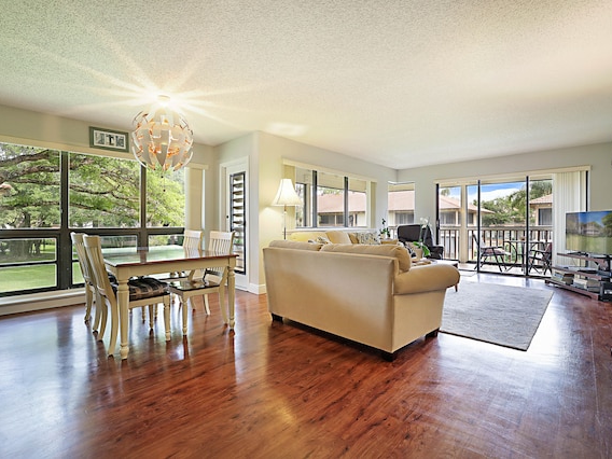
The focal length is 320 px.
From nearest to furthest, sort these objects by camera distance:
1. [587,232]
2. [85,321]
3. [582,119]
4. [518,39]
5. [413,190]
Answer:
[518,39]
[85,321]
[582,119]
[587,232]
[413,190]

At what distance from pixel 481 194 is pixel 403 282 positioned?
5.66 meters

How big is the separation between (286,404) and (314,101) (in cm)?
299

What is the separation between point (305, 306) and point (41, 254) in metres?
3.58

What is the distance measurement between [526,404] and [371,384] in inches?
34.4

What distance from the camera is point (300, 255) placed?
3.01 meters

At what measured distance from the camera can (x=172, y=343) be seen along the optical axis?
279 cm

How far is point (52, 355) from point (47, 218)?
2416 mm

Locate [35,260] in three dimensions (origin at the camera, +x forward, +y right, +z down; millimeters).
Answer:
(4098, -3435, 389)

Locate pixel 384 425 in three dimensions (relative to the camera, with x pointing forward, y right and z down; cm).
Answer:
(166, 41, 101)

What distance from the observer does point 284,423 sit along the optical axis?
5.49ft

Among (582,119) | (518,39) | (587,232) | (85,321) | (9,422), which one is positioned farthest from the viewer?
(587,232)

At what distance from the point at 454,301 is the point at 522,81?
2.63m

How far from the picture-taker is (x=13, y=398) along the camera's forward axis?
1.92 meters

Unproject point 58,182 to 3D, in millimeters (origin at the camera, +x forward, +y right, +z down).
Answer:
(4265, -3264, -619)

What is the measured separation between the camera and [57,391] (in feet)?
6.53

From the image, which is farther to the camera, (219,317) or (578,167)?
(578,167)

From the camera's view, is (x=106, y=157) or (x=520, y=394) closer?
(x=520, y=394)

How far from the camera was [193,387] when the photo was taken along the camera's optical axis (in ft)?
6.73

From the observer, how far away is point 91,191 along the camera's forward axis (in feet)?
14.9

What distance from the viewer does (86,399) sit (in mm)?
1904

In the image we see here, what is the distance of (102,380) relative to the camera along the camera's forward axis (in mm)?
2126

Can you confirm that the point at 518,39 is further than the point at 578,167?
No
